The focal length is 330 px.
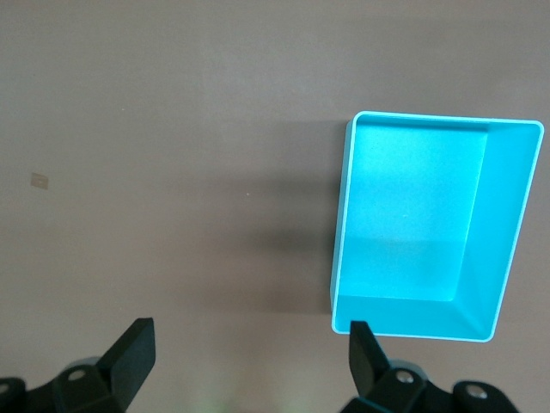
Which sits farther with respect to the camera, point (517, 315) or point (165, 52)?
point (517, 315)

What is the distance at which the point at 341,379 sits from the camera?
2.068 ft

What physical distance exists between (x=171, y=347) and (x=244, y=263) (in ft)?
0.738

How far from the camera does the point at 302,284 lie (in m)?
0.584

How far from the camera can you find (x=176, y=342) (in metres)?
0.623

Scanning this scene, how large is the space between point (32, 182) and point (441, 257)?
705 mm

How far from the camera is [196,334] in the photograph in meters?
0.617

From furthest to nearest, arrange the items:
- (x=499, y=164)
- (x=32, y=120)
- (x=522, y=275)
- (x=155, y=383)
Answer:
1. (x=155, y=383)
2. (x=522, y=275)
3. (x=32, y=120)
4. (x=499, y=164)

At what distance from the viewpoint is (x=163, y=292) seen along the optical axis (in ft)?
1.961

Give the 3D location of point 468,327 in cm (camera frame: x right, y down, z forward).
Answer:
(29.9, 18.7, 51.5)

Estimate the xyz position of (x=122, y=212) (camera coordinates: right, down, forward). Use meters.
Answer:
(-0.263, 0.007, 0.563)

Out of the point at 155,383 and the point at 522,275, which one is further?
the point at 155,383

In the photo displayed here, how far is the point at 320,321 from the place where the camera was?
60.1cm

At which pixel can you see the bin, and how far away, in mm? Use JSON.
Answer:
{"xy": [516, 224], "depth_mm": 445}

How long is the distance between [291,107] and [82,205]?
0.387 metres

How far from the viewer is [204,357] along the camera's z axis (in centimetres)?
62.9

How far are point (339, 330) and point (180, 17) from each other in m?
0.518

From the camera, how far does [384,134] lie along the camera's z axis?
515mm
